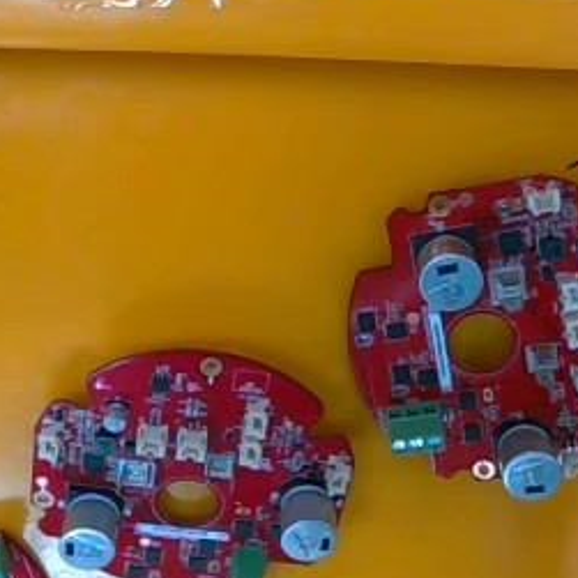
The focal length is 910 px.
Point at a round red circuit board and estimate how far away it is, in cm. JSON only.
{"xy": [233, 443], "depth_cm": 25.5}
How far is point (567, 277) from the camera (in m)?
0.241
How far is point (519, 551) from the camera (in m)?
0.289
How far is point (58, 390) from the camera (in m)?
0.263
